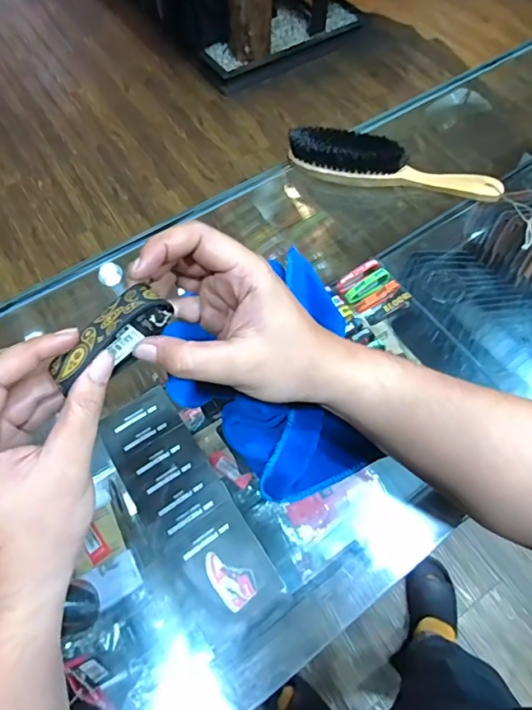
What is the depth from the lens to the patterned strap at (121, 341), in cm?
30.6
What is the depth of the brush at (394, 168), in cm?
54.9
